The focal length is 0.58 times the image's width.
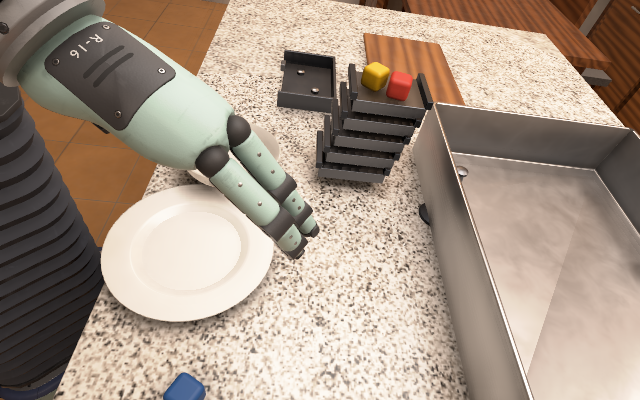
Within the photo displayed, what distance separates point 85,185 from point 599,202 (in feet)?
6.68

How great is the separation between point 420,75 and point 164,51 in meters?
2.60

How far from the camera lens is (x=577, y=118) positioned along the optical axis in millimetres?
1078

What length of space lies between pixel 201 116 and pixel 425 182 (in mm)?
660

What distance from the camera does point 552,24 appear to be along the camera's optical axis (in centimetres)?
202.2

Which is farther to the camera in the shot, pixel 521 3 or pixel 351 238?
pixel 521 3

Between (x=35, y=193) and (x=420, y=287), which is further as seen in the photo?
(x=35, y=193)

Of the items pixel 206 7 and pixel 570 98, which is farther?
pixel 206 7

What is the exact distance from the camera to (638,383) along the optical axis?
0.56 meters

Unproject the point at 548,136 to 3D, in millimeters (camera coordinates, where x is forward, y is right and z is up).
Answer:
(835, 505, 140)

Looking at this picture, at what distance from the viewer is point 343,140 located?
68.6 centimetres

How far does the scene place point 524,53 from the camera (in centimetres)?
133.0

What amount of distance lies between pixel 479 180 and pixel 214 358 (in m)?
0.63

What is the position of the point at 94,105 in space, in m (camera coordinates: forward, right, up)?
(0.151, -0.090, 0.038)

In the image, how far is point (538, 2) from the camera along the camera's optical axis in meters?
2.24

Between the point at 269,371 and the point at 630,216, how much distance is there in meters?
0.81

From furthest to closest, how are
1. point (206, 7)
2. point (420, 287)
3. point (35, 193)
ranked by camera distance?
point (206, 7) → point (35, 193) → point (420, 287)

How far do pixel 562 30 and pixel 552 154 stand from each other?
1.54m

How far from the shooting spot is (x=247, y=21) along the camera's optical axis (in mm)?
1191

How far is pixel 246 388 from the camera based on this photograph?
49.0cm

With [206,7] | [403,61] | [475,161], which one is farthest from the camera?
[206,7]

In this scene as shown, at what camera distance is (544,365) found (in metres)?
0.56

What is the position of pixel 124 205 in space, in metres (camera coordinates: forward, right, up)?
(1.803, -0.933, -0.026)
